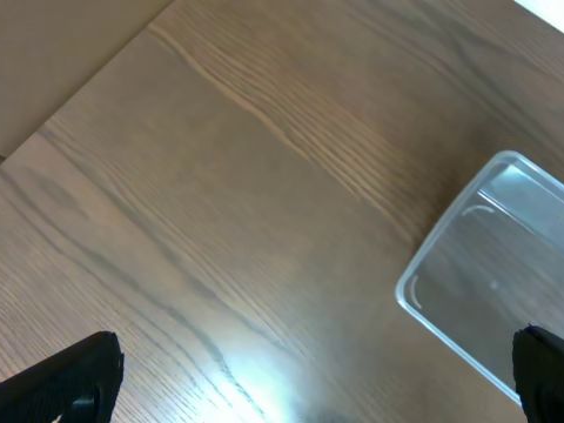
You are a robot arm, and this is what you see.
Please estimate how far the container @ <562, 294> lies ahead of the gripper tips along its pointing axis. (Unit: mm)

277 mm

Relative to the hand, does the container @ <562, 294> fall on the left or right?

right

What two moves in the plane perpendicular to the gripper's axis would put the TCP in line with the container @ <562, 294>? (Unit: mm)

266 mm right, 203 mm down

